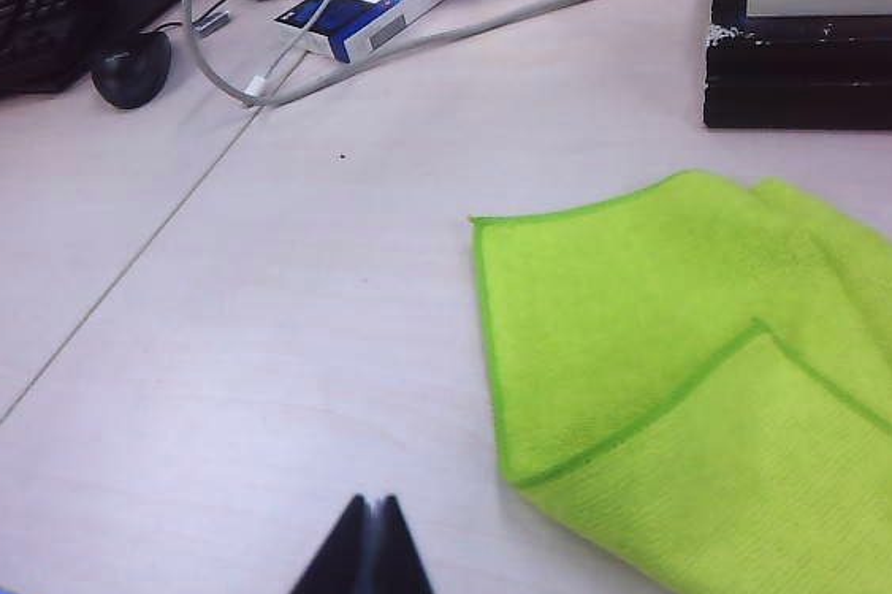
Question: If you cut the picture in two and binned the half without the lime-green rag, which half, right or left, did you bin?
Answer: left

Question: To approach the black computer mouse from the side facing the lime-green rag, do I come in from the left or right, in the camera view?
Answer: right

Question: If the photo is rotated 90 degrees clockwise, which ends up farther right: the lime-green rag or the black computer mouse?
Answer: the black computer mouse

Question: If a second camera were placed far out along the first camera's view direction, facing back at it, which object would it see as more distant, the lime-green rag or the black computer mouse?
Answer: the lime-green rag

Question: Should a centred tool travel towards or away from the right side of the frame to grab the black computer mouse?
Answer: away from

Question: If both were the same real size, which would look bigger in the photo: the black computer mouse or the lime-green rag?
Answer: the lime-green rag

